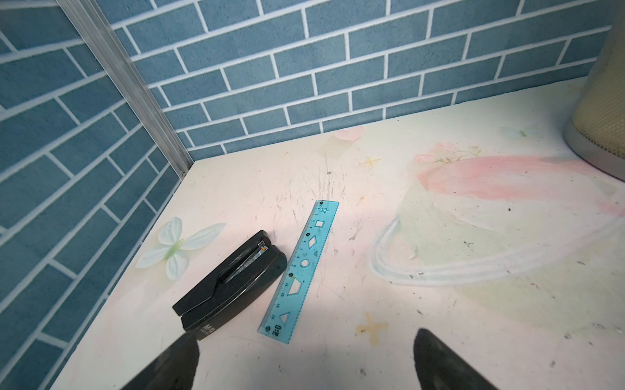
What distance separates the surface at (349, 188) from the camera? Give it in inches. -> 11.3 in
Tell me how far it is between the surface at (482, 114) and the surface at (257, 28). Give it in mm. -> 368 mm
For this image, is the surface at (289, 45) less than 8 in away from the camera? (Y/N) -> N
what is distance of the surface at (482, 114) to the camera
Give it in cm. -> 34.1 cm
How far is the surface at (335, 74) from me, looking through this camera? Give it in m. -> 0.367 m
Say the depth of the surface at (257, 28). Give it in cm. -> 33.1 cm
